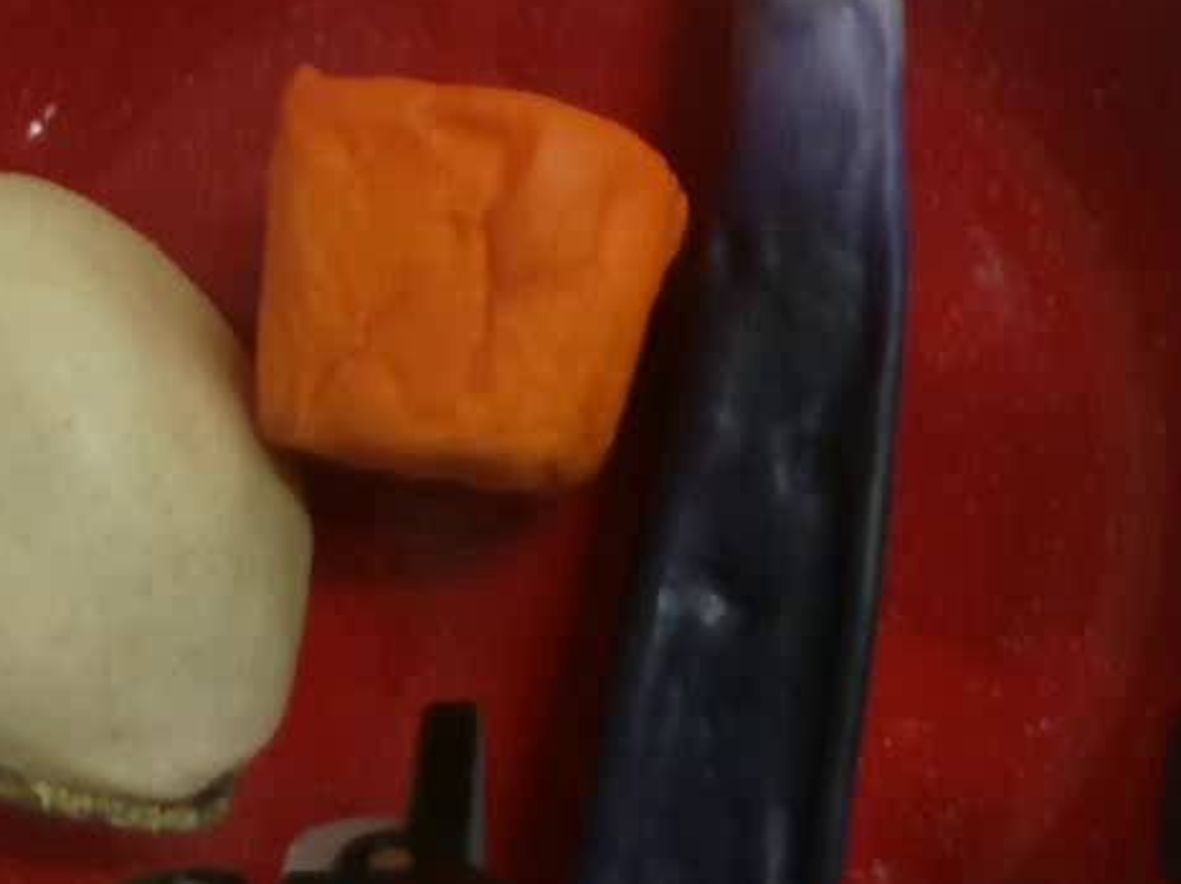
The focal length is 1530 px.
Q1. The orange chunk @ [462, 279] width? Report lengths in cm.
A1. The orange chunk @ [462, 279]: about 5.2 cm.

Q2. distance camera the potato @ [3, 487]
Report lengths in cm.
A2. Somewhere near 19.6 cm.

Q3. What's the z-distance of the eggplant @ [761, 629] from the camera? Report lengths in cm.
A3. Close to 20.8 cm.

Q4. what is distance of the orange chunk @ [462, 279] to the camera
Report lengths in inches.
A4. About 7.8 in from the camera.

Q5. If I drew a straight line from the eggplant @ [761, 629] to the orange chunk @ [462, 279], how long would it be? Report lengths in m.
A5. It comes to 0.062 m.

